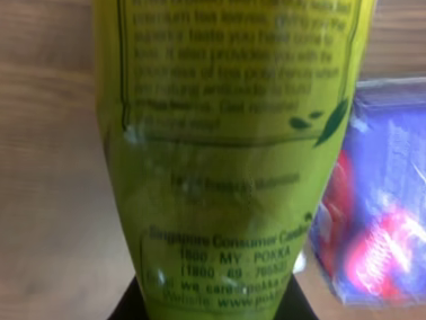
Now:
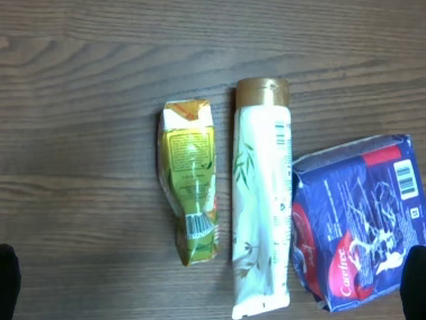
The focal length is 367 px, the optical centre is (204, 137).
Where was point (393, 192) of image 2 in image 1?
moved
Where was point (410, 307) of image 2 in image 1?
on the gripper
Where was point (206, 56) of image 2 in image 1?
out of view
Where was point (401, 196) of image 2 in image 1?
moved
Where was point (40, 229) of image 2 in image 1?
[93, 145]
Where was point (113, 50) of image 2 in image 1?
out of view
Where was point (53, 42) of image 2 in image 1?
out of view
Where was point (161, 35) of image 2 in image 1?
out of view
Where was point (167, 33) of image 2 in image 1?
out of view
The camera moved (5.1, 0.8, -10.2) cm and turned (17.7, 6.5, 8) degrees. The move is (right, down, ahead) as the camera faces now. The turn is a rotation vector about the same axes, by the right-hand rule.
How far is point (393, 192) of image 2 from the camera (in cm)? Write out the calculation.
In image 1: it moved, so can't triangulate
Depth: about 31.6 cm
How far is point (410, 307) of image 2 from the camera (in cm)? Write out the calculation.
In image 1: it moves with the camera, so can't triangulate
Depth: about 8.4 cm
